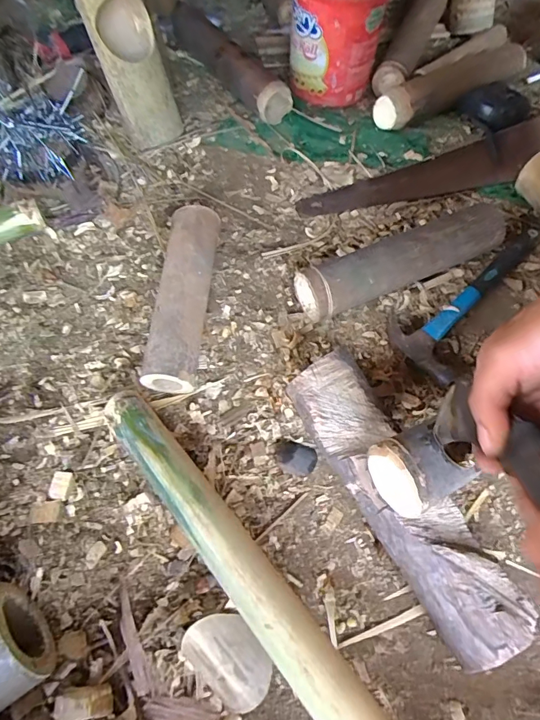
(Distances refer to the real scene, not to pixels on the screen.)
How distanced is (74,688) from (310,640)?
19.3 centimetres

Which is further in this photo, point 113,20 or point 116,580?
point 113,20

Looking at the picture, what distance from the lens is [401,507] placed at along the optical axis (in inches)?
13.79

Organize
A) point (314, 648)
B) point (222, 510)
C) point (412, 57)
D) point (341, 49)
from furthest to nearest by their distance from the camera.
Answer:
point (412, 57), point (341, 49), point (222, 510), point (314, 648)

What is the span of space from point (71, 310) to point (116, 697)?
1.259 ft

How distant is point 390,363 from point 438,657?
27.1cm

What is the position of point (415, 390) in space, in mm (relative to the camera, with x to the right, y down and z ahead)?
(155, 33, 470)

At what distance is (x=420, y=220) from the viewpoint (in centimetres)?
59.4

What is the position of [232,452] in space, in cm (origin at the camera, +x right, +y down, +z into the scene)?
(-3.8, 9.3, 44.1)

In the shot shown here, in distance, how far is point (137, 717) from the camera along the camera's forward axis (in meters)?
0.334

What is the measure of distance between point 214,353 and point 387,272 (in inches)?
8.28

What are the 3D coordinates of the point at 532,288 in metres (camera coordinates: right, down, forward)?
(0.326, -0.089, 0.545)

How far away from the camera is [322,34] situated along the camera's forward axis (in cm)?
61.1

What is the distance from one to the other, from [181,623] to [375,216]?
0.516 meters

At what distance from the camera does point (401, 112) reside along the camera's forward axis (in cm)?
61.4

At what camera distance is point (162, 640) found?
0.365 metres

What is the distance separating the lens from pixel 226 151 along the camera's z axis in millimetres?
640

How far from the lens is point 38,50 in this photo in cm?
67.7

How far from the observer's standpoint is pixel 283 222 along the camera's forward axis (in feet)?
1.911

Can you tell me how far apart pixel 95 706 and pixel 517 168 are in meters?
0.752

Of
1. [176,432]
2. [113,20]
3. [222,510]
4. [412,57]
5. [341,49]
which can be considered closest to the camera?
[222,510]

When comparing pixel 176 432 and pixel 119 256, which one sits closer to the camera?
pixel 176 432

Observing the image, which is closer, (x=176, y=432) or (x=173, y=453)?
(x=173, y=453)
